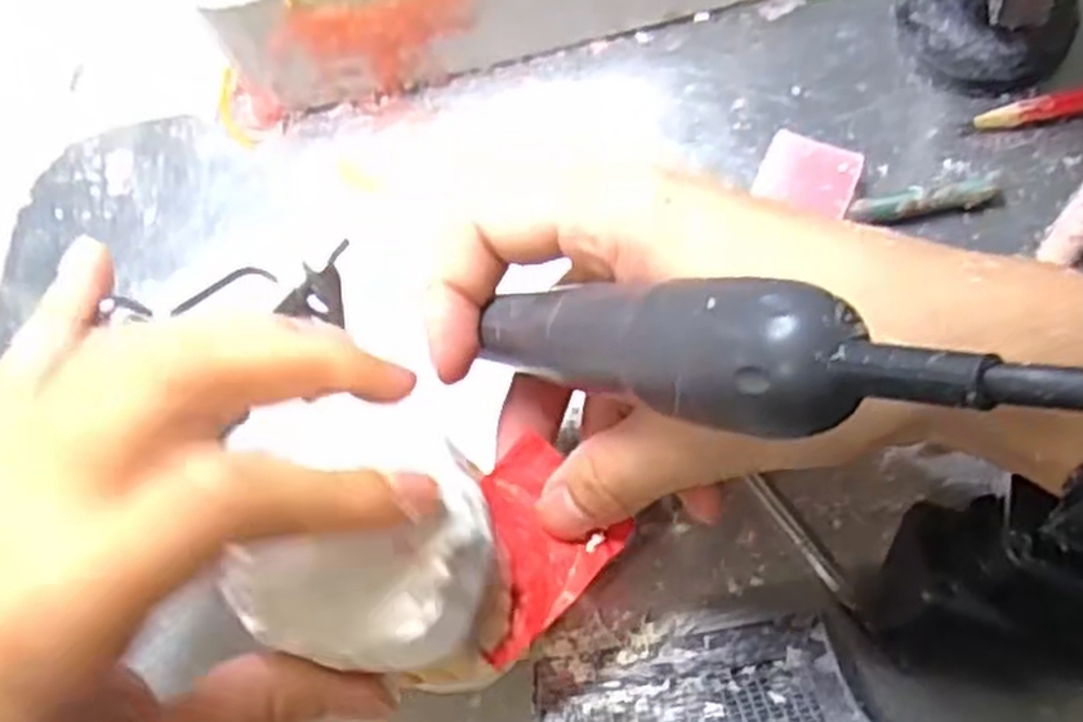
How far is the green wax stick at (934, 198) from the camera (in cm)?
30.8
